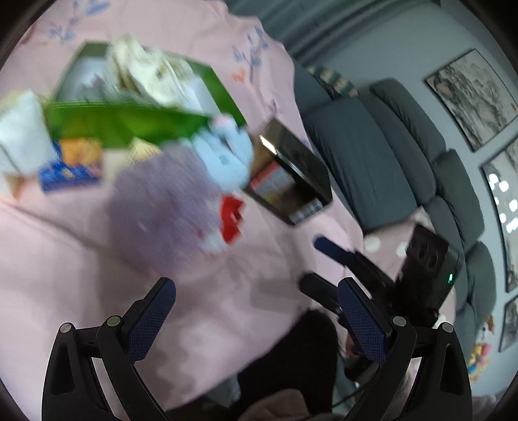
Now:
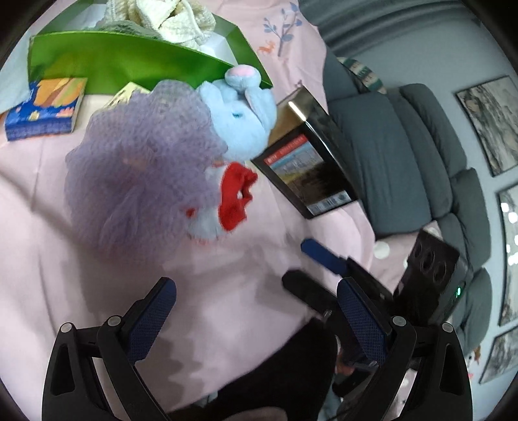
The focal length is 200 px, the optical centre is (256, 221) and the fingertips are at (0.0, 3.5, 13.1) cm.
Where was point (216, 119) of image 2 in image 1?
[208, 165]
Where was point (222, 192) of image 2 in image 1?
[220, 217]
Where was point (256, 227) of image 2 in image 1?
[250, 240]
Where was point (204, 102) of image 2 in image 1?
[197, 153]
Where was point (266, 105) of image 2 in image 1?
[243, 145]
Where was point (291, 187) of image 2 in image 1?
[273, 203]
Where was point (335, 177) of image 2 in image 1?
[307, 191]
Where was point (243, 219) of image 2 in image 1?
[239, 235]
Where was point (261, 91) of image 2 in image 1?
[238, 136]
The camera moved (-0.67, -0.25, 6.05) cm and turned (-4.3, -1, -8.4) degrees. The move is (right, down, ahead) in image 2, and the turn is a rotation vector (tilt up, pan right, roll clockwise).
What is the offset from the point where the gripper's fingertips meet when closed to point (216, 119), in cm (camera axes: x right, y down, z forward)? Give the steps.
Same point in image 1: (208, 165)
Lens distortion: too large to triangulate
Estimated depth ≈ 14.2 cm
Right of the camera ≈ -3.2 cm
Down from the camera ≈ -8.0 cm
Offset = (right, down, depth) - fingertips = (-3.2, -8.0, 14.2) - (0.0, 3.5, 13.1) = (-3.2, -11.5, 1.1) cm
Between the fingers? no
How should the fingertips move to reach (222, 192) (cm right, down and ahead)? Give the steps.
Same point in image 1: (220, 217)
Lens distortion: small
With the camera's turn undone = (220, 217) rotated by (4.3, 1, 8.4) degrees = (225, 197)
Parallax in y = 197 - 192 = 5 px, too small to triangulate
Estimated depth ≈ 14.1 cm
Right of the camera = (x - centre x) · depth / focal length = (222 - 256) · 14.1 / 200 = -2.4 cm
Down from the camera = (y - centre y) · depth / focal length = (192 - 221) · 14.1 / 200 = -2.0 cm
Offset = (right, down, depth) - fingertips = (-2.4, -2.0, 14.1) - (0.0, 3.5, 13.1) = (-2.4, -5.5, 1.0) cm
Between the fingers? no
